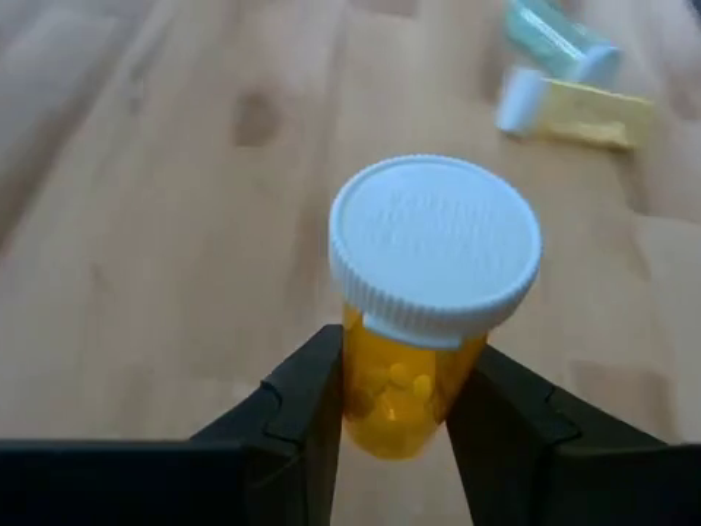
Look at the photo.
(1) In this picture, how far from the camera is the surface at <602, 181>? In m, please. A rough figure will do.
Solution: approximately 0.20 meters
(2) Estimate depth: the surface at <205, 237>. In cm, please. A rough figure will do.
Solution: approximately 16 centimeters
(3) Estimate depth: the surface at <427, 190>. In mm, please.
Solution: approximately 68 millimeters
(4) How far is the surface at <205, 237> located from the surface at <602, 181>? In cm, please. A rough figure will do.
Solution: approximately 16 centimeters
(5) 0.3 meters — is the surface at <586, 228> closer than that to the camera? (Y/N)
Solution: Y
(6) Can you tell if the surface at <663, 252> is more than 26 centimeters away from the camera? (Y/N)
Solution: N
